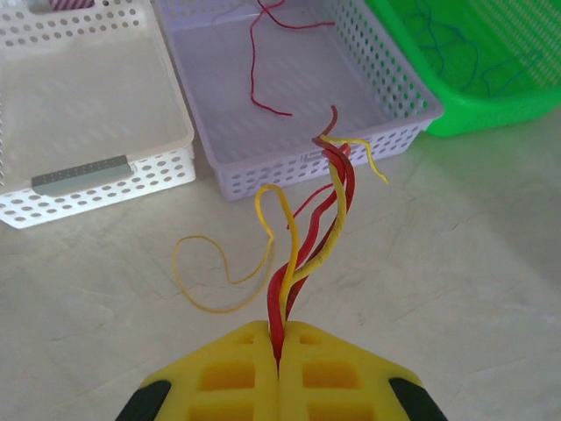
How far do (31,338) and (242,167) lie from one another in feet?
0.803

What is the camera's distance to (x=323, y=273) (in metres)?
0.354

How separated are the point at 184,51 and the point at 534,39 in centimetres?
49.7

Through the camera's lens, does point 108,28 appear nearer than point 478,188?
No

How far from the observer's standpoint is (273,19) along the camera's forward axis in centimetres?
52.7

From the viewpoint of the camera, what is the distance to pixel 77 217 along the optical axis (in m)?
0.365

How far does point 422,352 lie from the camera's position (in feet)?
1.063

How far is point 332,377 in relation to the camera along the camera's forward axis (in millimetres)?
72

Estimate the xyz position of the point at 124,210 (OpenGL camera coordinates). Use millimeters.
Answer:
(-163, 2, -372)

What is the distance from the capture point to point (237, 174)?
13.13 inches

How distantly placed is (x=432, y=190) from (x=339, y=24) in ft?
0.943

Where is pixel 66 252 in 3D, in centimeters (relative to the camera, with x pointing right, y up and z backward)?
(-21.2, -4.1, -34.6)

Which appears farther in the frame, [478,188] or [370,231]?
[478,188]

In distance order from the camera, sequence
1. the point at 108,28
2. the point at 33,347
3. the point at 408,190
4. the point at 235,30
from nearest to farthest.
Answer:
the point at 33,347, the point at 408,190, the point at 108,28, the point at 235,30

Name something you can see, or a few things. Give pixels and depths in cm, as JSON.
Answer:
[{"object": "white basket", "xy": [105, 180], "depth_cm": 31.6}, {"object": "lilac basket", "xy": [307, 167], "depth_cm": 36.9}, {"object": "grey strip", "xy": [81, 174], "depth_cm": 29.4}, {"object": "green basket", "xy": [491, 114], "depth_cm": 38.6}]

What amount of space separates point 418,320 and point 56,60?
0.552 m

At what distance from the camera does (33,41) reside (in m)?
0.454

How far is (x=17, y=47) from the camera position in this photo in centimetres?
45.1
